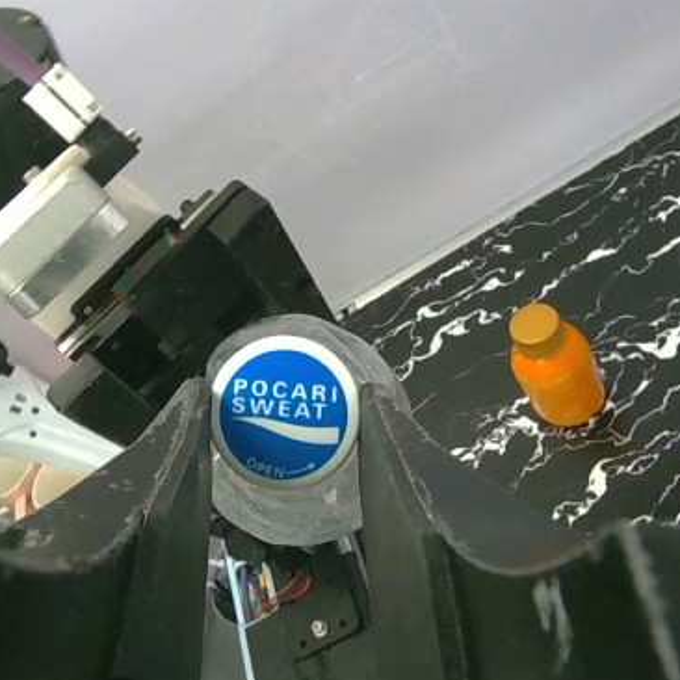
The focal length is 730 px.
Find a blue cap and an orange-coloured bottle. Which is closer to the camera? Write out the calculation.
Blue cap: pixel (285, 392), depth ≈ 13.6 cm
Orange-coloured bottle: pixel (554, 365), depth ≈ 57.2 cm
Comparison: 13.6 < 57.2
Answer: blue cap
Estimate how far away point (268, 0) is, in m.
0.67
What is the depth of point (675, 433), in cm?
58.1
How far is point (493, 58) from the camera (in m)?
0.76
